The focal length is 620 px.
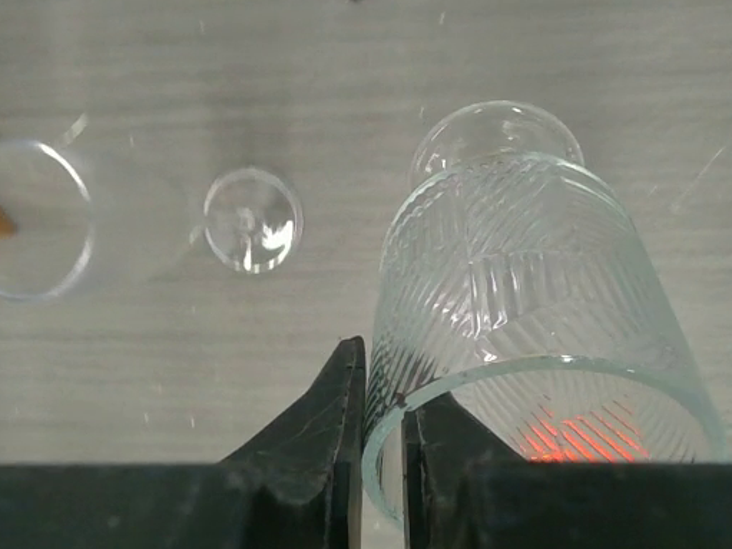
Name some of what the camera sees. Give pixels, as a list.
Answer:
- ribbed clear wine glass (532, 300)

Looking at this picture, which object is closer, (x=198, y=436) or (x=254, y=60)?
(x=254, y=60)

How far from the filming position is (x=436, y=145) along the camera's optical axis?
0.39 metres

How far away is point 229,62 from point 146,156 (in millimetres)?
84

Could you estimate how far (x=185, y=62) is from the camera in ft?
1.35

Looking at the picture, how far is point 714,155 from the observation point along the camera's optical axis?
0.36m

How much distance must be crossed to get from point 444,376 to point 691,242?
315 millimetres

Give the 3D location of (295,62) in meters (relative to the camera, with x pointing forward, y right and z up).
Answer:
(0.397, -0.044, 0.134)

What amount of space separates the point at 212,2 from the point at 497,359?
371 millimetres

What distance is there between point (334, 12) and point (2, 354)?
1.095ft

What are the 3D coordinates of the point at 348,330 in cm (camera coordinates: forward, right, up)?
(40.6, -1.1, -3.7)

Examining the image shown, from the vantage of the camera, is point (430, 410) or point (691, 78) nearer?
point (430, 410)

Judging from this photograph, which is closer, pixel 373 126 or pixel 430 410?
pixel 430 410

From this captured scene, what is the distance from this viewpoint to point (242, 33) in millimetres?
402

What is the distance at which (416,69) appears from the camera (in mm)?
384

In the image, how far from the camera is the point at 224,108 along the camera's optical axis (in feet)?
1.34

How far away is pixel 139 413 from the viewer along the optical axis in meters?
0.44

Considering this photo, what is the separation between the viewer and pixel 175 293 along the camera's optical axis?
1.397 ft
